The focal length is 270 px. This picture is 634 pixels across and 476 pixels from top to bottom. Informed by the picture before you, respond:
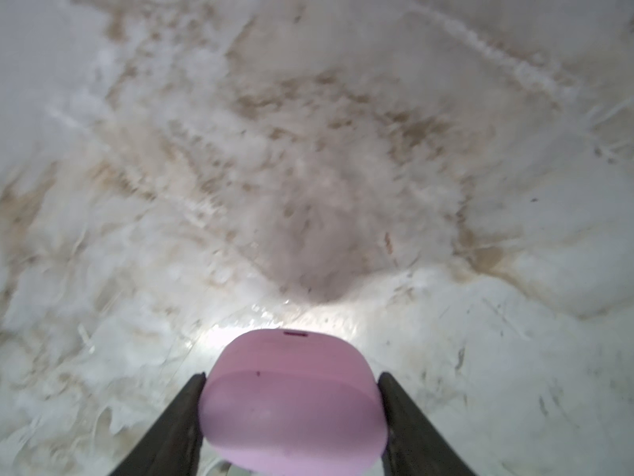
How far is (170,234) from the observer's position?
12.6 centimetres

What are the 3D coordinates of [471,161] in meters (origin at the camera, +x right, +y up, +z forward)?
(0.062, 0.029, 0.114)

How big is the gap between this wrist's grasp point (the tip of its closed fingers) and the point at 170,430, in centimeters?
4.0

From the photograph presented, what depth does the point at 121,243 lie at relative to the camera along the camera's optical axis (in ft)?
0.421

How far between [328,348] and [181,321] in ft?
0.312

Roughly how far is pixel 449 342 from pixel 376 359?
36 millimetres

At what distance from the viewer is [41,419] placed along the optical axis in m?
0.165

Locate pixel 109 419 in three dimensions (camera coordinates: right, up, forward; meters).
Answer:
(-0.136, -0.111, 0.162)

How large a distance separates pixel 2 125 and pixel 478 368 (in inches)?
10.14

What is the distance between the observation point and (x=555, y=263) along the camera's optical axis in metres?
0.124

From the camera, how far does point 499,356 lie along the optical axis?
13.8cm

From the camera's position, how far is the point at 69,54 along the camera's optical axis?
10.5 cm

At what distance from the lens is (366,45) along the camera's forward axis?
0.103 meters

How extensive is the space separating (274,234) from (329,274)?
0.106 ft

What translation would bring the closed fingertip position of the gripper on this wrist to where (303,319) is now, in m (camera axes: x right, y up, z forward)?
(0.003, 0.010, 0.042)

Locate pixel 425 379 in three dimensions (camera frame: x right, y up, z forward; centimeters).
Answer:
(5.5, -6.8, 14.3)

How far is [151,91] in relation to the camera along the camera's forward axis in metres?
0.108

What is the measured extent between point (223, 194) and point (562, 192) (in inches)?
5.58

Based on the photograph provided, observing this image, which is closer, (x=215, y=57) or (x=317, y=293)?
(x=215, y=57)

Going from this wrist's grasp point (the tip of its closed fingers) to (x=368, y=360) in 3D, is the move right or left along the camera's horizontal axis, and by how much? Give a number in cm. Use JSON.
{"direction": "right", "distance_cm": 3.6}

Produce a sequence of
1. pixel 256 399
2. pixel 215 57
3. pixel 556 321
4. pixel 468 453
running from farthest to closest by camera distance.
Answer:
pixel 468 453
pixel 556 321
pixel 215 57
pixel 256 399

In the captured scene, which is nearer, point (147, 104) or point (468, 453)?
point (147, 104)

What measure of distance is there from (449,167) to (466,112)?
0.020 metres

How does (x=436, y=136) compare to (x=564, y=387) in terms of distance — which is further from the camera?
(x=564, y=387)

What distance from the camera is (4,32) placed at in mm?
103

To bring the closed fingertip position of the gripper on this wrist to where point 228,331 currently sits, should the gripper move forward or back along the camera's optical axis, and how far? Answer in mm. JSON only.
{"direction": "forward", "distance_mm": 46}

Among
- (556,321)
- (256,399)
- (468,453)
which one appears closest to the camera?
(256,399)
